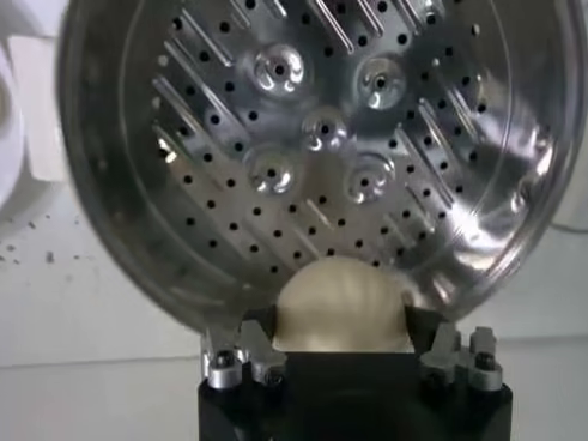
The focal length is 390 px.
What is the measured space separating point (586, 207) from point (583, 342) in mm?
219

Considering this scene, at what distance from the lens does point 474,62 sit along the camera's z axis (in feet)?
0.85

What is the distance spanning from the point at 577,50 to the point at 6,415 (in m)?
0.61

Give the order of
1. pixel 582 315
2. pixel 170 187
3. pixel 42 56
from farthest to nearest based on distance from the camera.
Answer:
pixel 582 315, pixel 170 187, pixel 42 56

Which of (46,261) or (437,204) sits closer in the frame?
(437,204)

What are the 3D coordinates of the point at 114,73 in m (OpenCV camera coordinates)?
(-0.105, -0.086, 0.238)

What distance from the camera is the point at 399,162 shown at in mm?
283

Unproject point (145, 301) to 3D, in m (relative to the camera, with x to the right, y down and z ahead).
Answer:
(-0.182, 0.099, 0.495)

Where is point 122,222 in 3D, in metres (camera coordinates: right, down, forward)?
(-0.104, 0.001, 0.248)

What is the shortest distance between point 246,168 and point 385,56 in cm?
12.2

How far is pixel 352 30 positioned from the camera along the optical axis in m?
0.25

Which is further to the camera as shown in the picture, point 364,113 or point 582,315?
point 582,315

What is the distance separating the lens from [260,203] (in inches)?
11.52

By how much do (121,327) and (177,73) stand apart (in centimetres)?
36.7

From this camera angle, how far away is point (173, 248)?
0.906 ft

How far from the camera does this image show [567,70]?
8.05 inches

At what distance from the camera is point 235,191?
0.29 meters

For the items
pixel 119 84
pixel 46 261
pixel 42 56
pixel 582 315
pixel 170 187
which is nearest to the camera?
pixel 42 56

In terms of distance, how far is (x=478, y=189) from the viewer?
28.3 cm

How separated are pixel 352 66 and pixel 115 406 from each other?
0.44 m

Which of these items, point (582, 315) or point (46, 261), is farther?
point (582, 315)

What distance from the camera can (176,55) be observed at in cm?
25.7

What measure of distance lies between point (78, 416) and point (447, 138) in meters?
0.48
